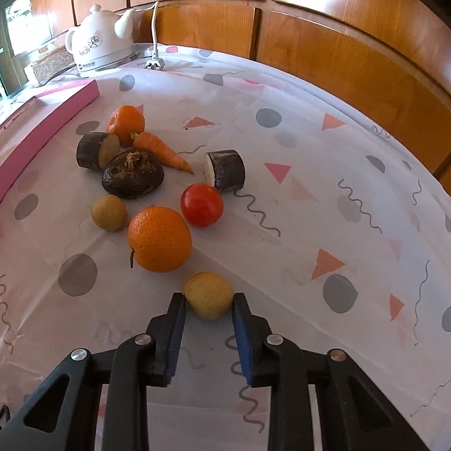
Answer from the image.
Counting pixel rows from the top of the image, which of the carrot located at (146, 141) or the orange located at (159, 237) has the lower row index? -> The carrot
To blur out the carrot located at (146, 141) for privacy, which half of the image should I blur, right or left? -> Left
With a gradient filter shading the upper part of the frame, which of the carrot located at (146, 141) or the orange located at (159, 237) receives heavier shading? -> The carrot
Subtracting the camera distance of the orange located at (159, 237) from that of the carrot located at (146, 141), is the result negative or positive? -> Positive
